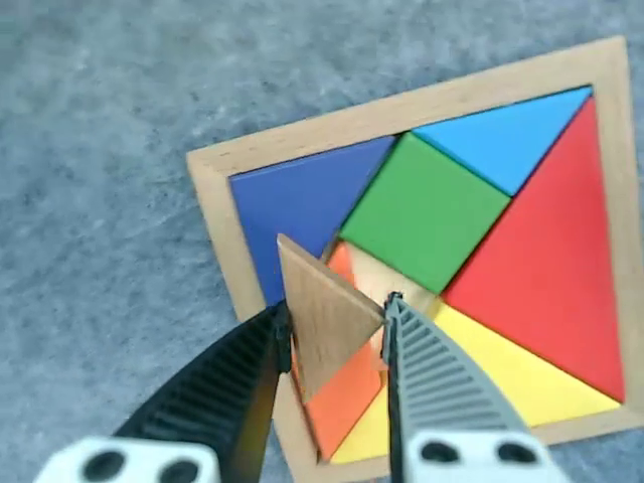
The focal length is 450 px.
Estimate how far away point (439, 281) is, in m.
0.133
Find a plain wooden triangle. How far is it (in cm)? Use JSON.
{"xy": [323, 321], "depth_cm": 12.1}
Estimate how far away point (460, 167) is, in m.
0.126
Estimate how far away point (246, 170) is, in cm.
12.9
